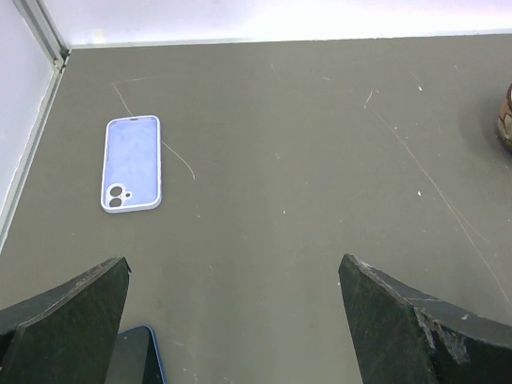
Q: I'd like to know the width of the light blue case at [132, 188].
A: 3 inches
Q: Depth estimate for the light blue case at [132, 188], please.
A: 19 inches
